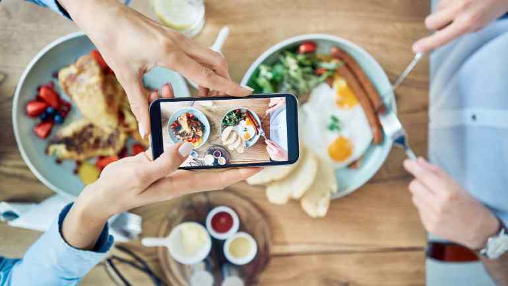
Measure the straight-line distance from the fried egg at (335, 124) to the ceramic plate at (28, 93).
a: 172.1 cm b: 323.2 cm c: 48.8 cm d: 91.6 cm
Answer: c
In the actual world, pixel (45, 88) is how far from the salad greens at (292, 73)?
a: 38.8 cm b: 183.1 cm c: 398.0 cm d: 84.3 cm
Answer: a
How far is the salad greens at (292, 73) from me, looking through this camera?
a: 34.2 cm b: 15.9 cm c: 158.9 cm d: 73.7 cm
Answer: d
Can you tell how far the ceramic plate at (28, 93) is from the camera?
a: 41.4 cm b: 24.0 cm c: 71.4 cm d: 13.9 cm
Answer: c
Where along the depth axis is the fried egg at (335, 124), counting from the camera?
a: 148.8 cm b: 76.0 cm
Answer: b
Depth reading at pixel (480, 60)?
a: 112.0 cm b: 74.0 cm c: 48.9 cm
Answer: b
